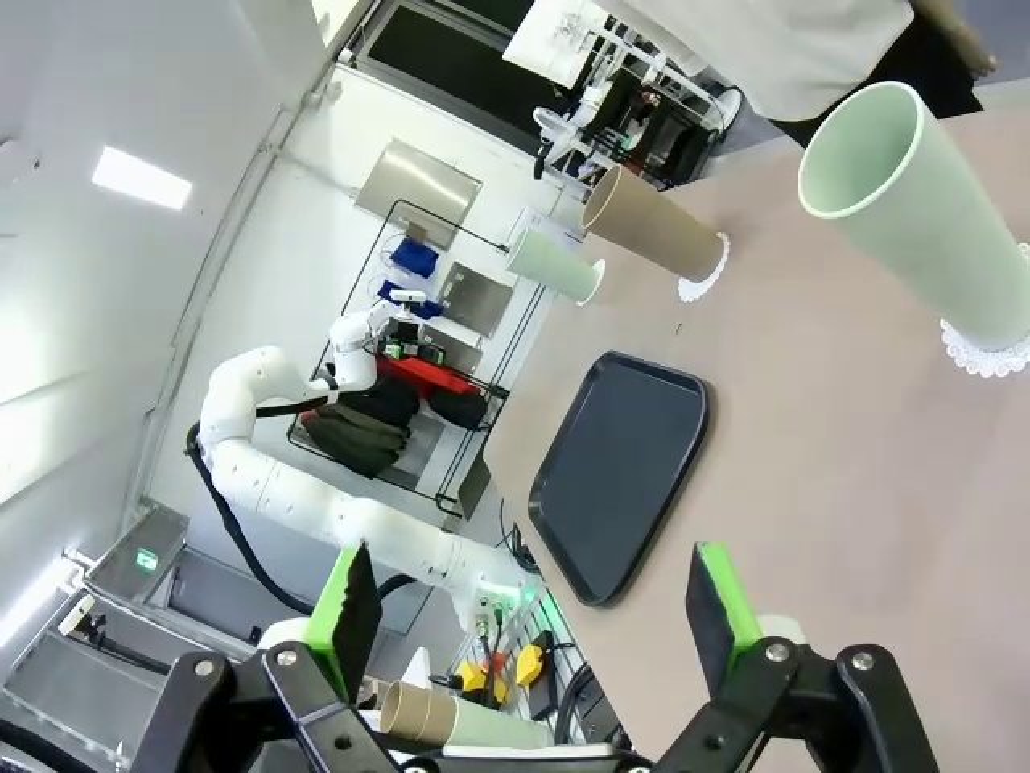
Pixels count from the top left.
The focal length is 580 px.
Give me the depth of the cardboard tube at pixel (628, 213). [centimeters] 60.2 cm
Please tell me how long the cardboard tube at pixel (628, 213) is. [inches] 6.7 in
